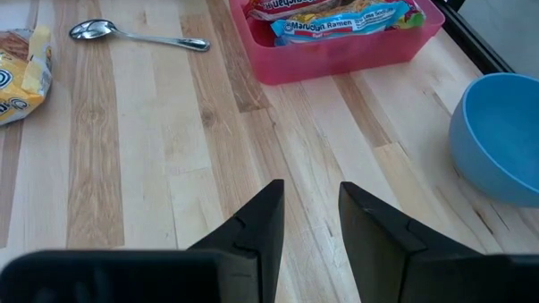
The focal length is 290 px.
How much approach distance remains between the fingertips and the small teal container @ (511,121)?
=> 23.3 cm
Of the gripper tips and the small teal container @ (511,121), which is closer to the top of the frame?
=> the small teal container @ (511,121)
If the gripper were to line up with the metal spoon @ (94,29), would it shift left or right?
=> left
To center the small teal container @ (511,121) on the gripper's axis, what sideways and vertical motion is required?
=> right 25.5 cm; down 4.0 cm
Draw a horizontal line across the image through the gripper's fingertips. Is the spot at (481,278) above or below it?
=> below
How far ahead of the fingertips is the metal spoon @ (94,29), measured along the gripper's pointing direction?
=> 30.3 cm
